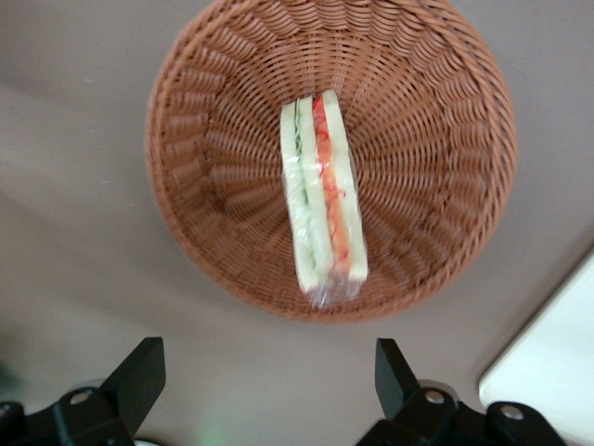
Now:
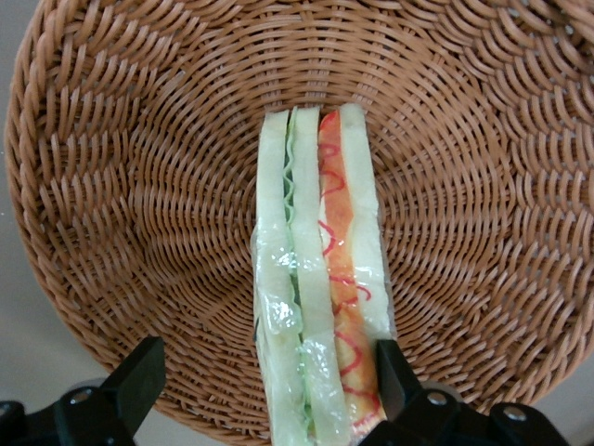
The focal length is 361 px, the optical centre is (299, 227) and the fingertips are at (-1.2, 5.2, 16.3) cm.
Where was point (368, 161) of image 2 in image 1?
[340, 120]
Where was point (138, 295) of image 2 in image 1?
[225, 237]
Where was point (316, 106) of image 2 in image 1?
[310, 95]
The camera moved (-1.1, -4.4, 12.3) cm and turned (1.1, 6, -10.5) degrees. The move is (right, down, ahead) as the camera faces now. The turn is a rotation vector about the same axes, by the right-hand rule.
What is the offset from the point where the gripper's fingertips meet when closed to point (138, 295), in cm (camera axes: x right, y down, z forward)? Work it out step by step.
Match in image 1: (225, 237)
Lens distortion: small
Without the rotation = (225, 237) rotated by (-1.1, -6, 10.5) degrees = (184, 227)
Disparity in y = 227 − 295 = -68 px
Pixels from centre = 227 − 227 = 0 px
Depth = (focal length × move down − pixels from centre × move ahead) ÷ disparity = (361 × (-4.4) − 0 × 12.3) ÷ (-68) = (-1588.4 − 0) ÷ (-68) = -1588.4 ÷ (-68) = 23.4 cm
Right of the camera = (x − centre x) × depth ÷ focal length = (138 − 299) × 23.4 ÷ 361 = -10.4 cm
Down from the camera = (y − centre y) × depth ÷ focal length = (295 − 227) × 23.4 ÷ 361 = 4.4 cm
From the fingertips = (right, down, depth) − fingertips = (-10.4, 4.4, 23.4) − (-1.2, 5.2, 16.3) = (-9.2, -0.8, 7.1) cm
Between the fingers? no
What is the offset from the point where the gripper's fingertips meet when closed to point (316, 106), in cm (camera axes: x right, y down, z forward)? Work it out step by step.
Match in image 1: (310, 95)
Lens distortion: small
Without the rotation = (310, 95) rotated by (-1.1, -6, 10.5) degrees = (296, 104)
Disparity in x = 296 − 316 = -20 px
Pixels from centre = 296 − 299 = -3 px
Depth = (focal length × move right − pixels from centre × move ahead) ÷ disparity = (361 × (-1.1) − (-3) × 12.3) ÷ (-20) = (-397.1 − (-36.9)) ÷ (-20) = -360.2 ÷ (-20) = 18.0 cm
Right of the camera = (x − centre x) × depth ÷ focal length = (316 − 299) × 18.0 ÷ 361 = 0.8 cm
Down from the camera = (y − centre y) × depth ÷ focal length = (106 − 227) × 18.0 ÷ 361 = -6.0 cm
From the fingertips = (right, down, depth) − fingertips = (0.8, -6.0, 18.0) − (-1.2, 5.2, 16.3) = (2.0, -11.2, 1.7) cm
Between the fingers? no
